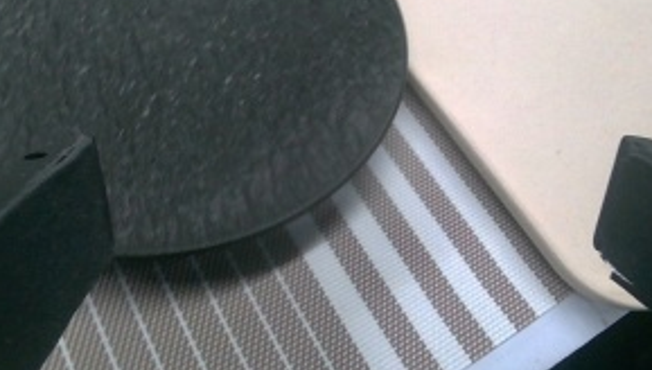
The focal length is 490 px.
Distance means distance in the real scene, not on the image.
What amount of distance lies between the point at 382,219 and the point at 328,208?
0.073 feet

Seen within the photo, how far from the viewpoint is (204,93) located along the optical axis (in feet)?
0.665

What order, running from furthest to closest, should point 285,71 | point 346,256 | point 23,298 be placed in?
point 285,71 > point 346,256 > point 23,298

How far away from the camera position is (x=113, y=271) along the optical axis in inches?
6.85

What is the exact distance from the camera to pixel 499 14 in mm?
259

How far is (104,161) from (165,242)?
4.6cm

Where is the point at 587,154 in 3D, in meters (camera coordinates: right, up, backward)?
(0.120, 0.014, -0.225)

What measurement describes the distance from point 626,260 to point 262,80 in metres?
0.157

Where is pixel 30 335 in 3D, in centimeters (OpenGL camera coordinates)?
(-4.1, -2.1, -6.7)

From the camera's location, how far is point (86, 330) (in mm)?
163

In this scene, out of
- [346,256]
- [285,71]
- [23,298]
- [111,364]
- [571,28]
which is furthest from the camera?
[571,28]

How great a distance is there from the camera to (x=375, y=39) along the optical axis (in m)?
0.219

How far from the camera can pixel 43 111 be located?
0.191 metres

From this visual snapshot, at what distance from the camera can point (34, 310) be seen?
0.223 feet

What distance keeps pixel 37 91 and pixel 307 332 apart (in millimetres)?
143

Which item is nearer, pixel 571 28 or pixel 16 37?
pixel 16 37

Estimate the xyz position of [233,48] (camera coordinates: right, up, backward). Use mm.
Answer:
(-41, 60, -217)

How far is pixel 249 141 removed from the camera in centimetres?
19.0

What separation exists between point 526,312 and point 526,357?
1.7 centimetres

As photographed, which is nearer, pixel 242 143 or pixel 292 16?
pixel 242 143

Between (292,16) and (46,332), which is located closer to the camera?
(46,332)

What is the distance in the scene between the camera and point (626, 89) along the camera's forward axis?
246 millimetres

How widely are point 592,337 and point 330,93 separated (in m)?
0.140
